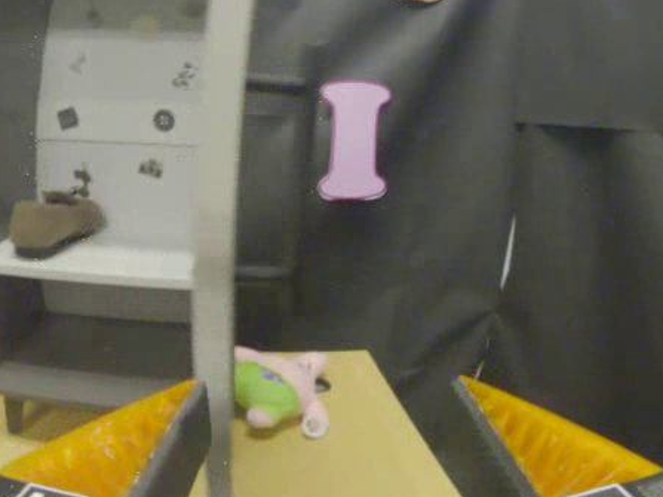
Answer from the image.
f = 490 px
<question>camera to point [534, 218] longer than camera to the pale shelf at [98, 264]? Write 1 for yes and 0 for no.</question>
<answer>1</answer>
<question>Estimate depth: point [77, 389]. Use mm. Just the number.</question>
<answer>581</answer>
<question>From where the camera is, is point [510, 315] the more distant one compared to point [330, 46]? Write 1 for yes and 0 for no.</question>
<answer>1</answer>
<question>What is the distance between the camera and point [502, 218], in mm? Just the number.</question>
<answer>1243</answer>
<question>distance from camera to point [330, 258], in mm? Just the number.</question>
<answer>1175</answer>
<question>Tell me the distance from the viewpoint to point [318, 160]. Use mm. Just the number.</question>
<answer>1090</answer>
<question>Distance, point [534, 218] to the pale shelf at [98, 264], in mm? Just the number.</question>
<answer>1011</answer>
